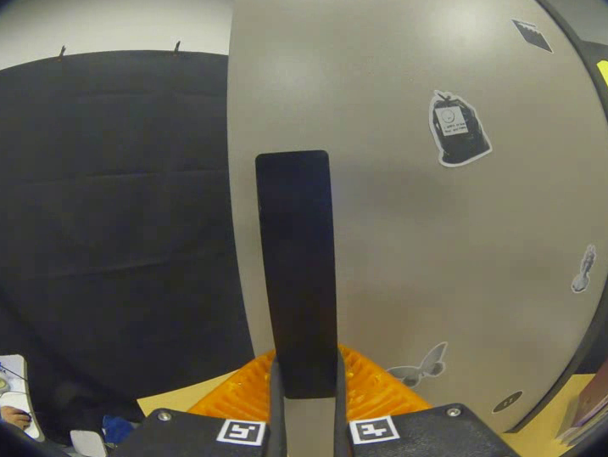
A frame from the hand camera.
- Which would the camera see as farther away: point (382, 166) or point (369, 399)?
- point (382, 166)
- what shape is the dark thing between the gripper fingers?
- It's a long, flat rectangle with slightly rounded corners.
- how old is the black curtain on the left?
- Can't tell from the photo.
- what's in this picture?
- A gripper with orange fingers is around a dark flat bar in front of a big light grey panel with stickers on it, with a black curtain hanging to the left.
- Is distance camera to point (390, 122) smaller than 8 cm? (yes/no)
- no
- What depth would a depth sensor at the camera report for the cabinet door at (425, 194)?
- approximately 13.7 cm
